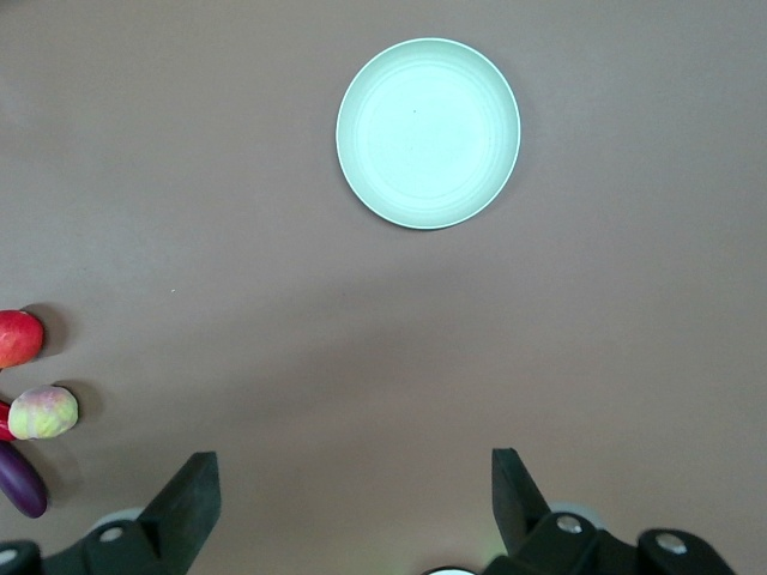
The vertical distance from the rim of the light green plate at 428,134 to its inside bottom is 1.3 cm.
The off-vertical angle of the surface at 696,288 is 90 degrees.
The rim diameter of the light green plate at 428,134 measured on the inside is 20.9 cm.
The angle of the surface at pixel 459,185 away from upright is 87 degrees.
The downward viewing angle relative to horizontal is 79 degrees.
